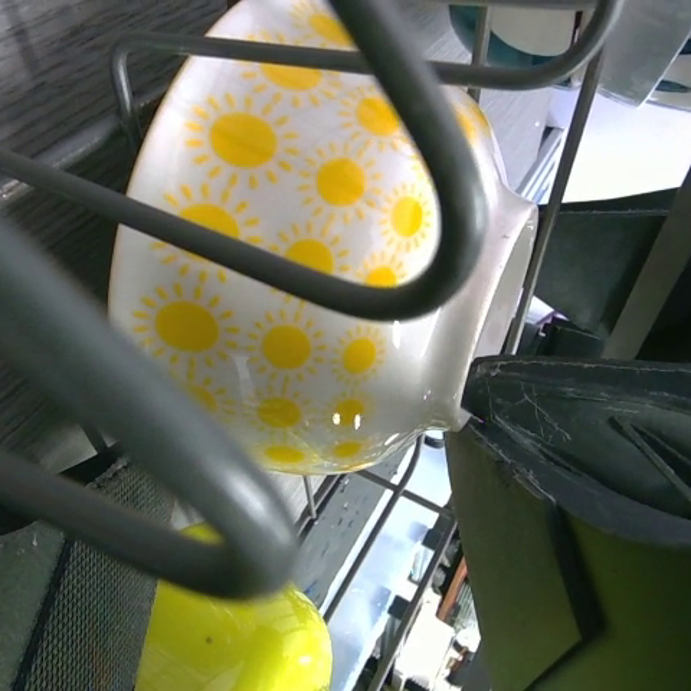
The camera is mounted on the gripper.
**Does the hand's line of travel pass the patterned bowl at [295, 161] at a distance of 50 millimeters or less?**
no

